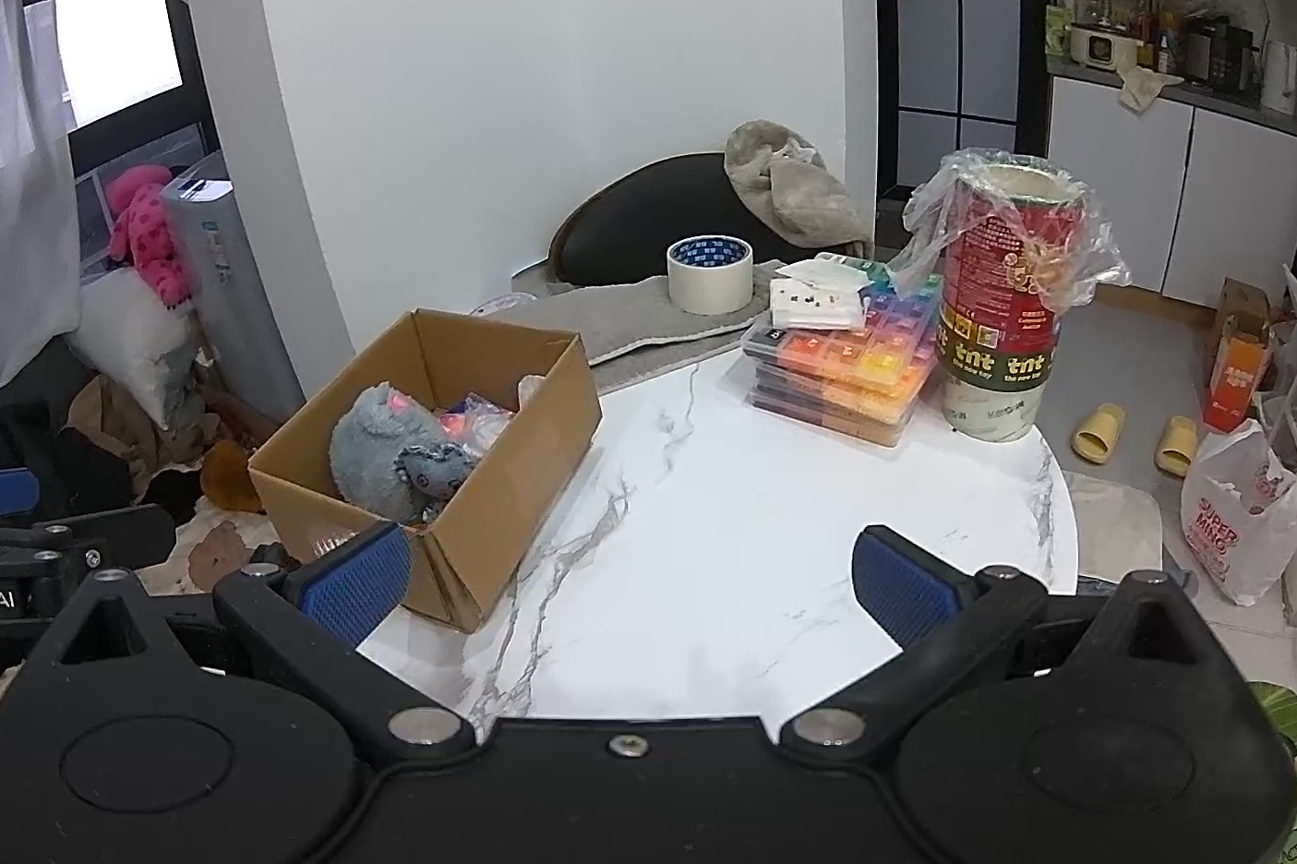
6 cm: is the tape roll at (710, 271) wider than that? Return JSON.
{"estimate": true}
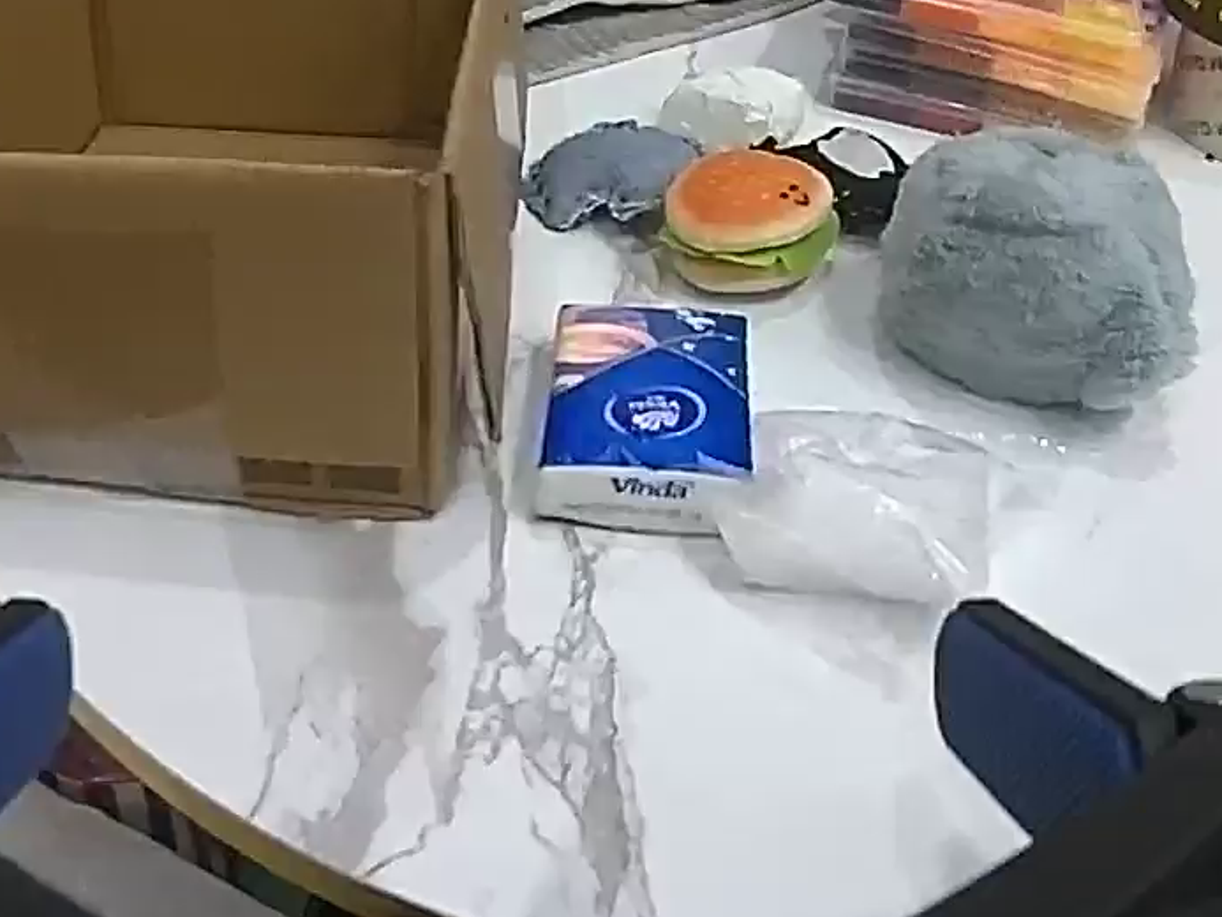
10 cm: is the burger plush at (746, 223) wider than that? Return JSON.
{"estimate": false}
